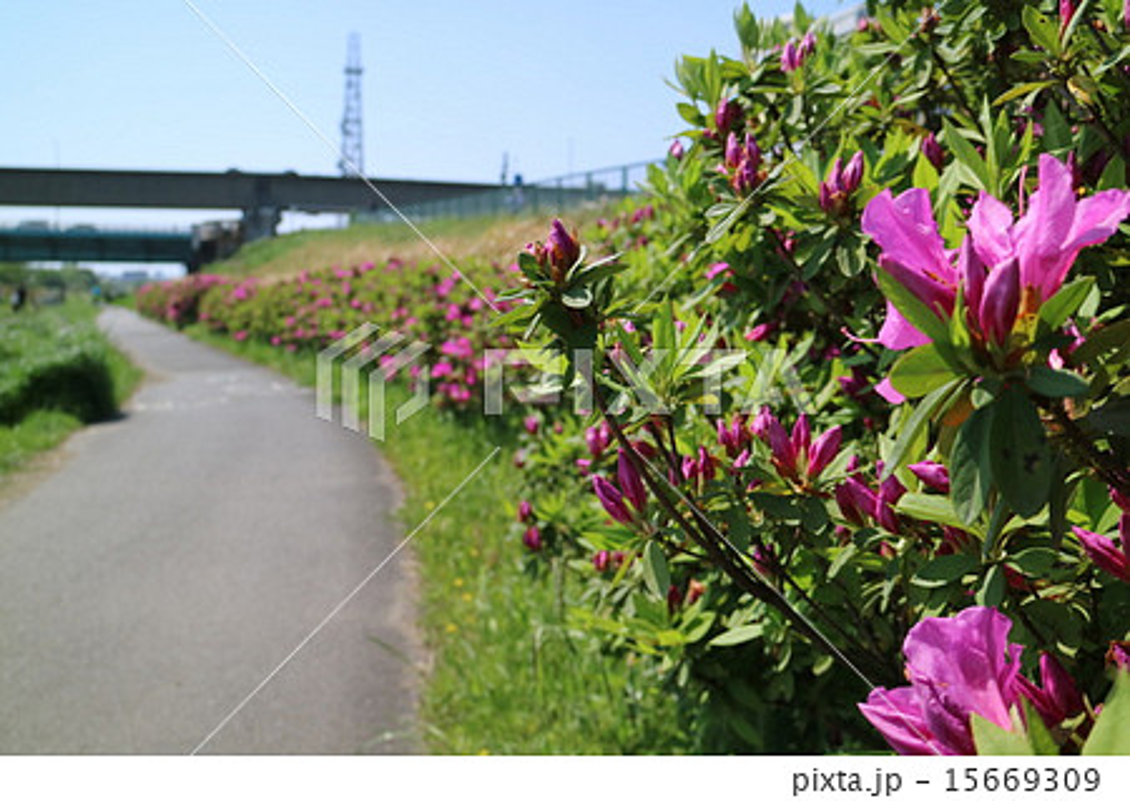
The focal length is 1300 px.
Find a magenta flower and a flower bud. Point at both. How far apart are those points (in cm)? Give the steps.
Magenta flower: at (950, 684), depth: about 51.2 cm
Flower bud: at (1000, 302), depth: about 47.6 cm
Offset across the image: about 14.8 cm
Depth offset = 51.2 - 47.6 = 3.6 cm
Straight-line distance = sqrt(offset across the image^2 + depth offset^2) = sqrt(14.8^2 + 3.6^2) = 15.2 cm
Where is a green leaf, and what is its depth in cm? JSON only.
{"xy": [1020, 453], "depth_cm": 48.6}
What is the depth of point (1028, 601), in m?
0.629
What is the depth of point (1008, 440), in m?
0.488
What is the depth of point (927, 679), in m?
0.512
